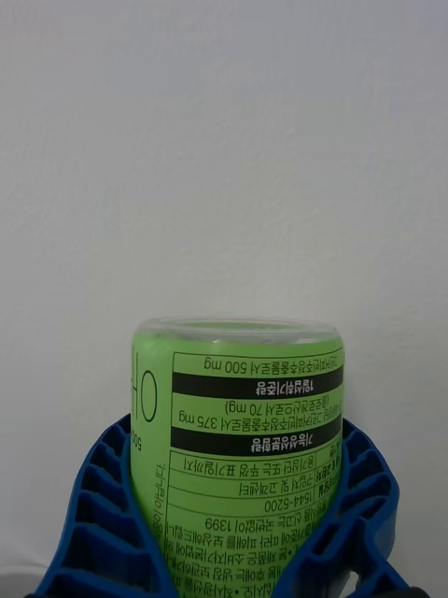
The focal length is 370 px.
Looking at this photo, what's the depth of the spot at (246, 5) in inches?
Answer:
6.6 in
Looking at this photo, what's the depth of the spot at (126, 0) in inches?
Answer:
7.5 in
Looking at this photo, what's the depth of the spot at (184, 5) in inches?
Answer:
7.0 in
Looking at this photo, what's the depth of the spot at (152, 6) in inches?
Answer:
7.3 in
Looking at this photo, what's the depth of the spot at (205, 4) in inches?
Answer:
6.9 in
Looking at this photo, what's the depth of the spot at (294, 6) in inches?
Answer:
6.4 in
What distance is there between the spot at (184, 5) and the spot at (152, 6) in inches?
Answer:
0.7 in
